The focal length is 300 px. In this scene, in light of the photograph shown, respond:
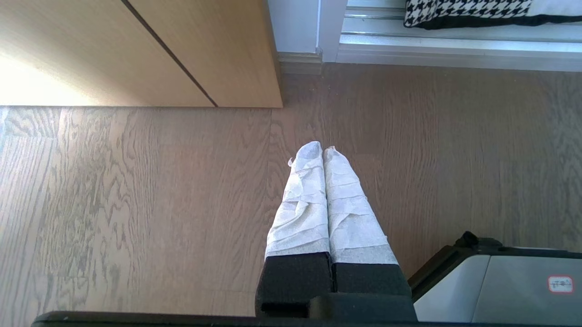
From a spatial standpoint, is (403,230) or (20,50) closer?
(20,50)

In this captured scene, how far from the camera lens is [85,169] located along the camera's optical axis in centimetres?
71.2

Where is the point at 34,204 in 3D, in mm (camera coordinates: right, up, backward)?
(-619, -88, -705)

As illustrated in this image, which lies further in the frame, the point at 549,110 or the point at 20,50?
the point at 549,110

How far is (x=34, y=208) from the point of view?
2.309 ft

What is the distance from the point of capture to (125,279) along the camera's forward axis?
68.2 cm

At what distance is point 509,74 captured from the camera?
716mm

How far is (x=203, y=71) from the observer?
521mm

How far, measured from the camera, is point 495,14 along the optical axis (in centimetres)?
57.3

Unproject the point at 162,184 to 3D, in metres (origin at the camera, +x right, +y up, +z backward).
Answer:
(-0.308, -0.040, -0.705)

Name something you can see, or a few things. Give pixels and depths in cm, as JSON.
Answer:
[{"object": "tan wooden cabinet", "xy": [150, 50], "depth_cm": 45.0}]

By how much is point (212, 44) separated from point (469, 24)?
52.0 cm

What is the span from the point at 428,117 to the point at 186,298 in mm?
711

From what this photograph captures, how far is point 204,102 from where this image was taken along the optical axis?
67.1 centimetres

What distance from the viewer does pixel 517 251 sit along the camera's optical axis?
1.371 feet

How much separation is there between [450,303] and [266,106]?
525 millimetres

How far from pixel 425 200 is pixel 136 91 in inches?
26.91
